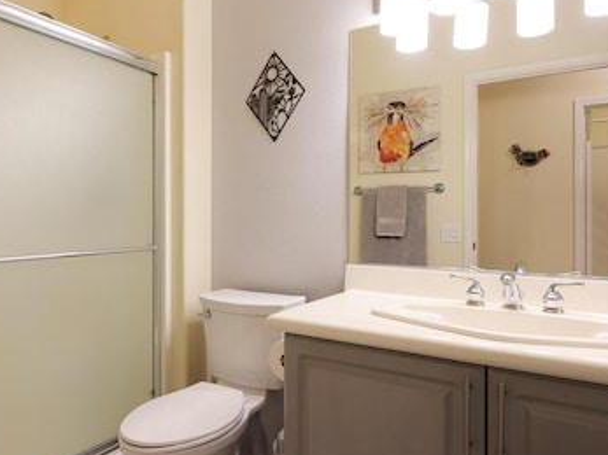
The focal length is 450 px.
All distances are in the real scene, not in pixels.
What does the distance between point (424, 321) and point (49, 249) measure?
4.36 feet

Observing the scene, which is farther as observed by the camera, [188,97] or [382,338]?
[188,97]

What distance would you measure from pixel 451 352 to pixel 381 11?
4.06 feet

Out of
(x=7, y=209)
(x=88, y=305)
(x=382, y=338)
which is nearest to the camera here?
(x=382, y=338)

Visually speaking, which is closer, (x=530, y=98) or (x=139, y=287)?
(x=530, y=98)

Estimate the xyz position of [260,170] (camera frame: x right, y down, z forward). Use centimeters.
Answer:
(-21, -26, 199)

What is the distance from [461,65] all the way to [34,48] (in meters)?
1.52

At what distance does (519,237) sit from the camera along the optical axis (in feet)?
5.04

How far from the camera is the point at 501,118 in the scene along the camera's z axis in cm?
155

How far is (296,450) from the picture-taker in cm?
129

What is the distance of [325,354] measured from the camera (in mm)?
1237

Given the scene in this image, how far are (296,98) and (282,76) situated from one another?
13 cm

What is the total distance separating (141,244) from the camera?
1980 millimetres

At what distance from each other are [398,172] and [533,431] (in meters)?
0.94

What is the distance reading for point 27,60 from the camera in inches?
58.7

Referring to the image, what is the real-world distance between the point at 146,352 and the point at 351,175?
3.99 feet

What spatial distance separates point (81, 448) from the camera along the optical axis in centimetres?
174

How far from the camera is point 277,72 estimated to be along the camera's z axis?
1.93m

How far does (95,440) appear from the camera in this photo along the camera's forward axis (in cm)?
180

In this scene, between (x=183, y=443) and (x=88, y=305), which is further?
(x=88, y=305)

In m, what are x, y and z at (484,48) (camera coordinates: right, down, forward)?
(0.59, -0.60, 1.56)

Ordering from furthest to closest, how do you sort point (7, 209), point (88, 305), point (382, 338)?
point (88, 305) > point (7, 209) > point (382, 338)

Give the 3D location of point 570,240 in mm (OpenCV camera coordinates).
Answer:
(800, 36, 1475)
